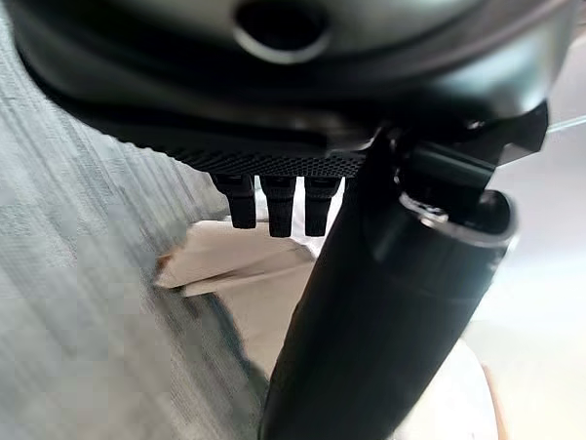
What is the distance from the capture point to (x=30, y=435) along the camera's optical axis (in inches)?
21.89

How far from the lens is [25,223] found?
630 millimetres

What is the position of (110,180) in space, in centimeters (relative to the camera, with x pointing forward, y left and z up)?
(79.7, 46.9, 10.2)

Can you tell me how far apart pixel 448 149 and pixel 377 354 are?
2.02 inches

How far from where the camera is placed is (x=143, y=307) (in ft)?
2.587

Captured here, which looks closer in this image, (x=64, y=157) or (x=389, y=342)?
(x=389, y=342)

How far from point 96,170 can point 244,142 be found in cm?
85.7

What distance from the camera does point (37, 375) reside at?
0.588 meters

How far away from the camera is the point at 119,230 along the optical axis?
787 millimetres

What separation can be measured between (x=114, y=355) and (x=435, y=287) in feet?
2.758

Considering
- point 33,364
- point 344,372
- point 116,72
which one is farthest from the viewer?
point 33,364

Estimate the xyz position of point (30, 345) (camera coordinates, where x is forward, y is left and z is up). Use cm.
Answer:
(59.1, 51.1, -24.6)

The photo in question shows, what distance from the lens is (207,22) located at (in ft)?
0.154

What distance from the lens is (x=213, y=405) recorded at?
2.912ft

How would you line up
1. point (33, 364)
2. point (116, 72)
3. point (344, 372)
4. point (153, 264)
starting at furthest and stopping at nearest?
point (153, 264), point (33, 364), point (344, 372), point (116, 72)

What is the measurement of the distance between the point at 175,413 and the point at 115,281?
1.272 ft

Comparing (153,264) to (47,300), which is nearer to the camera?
(47,300)

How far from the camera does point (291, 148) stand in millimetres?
69

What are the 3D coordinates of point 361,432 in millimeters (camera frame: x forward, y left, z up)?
(83, -20, -62)

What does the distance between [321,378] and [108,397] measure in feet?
2.674

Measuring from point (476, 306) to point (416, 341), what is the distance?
0.016 m

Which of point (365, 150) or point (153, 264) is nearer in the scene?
point (365, 150)

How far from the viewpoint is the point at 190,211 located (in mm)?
1000
